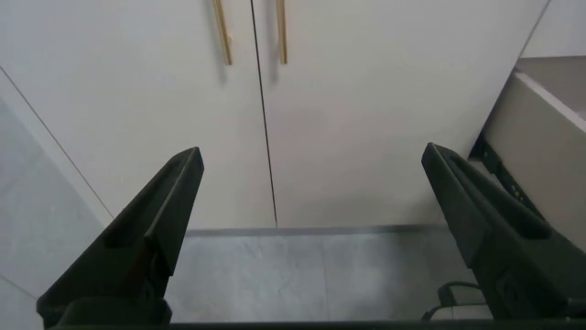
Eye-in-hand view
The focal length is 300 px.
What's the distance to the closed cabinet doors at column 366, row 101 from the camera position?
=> It's 0.489m away.
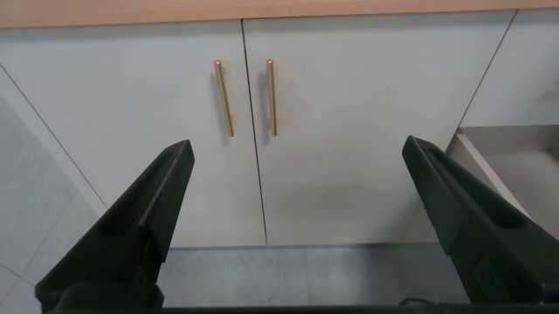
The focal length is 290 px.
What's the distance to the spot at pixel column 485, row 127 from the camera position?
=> It's 0.546m away.
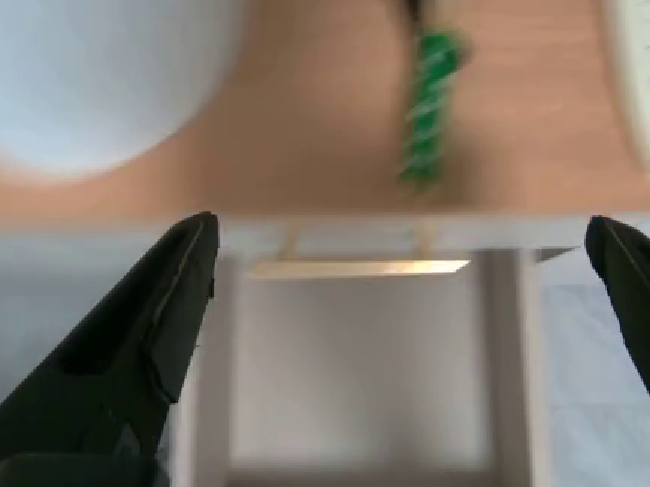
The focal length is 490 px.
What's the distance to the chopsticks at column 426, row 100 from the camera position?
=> It's 0.227m away.
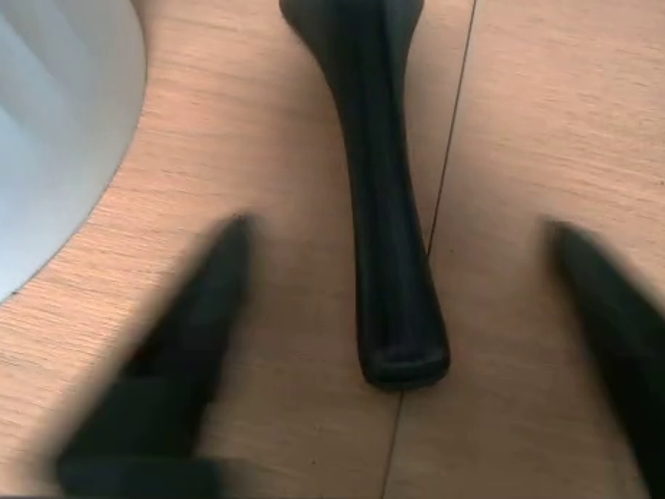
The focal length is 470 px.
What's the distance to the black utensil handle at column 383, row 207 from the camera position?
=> It's 0.129m away.
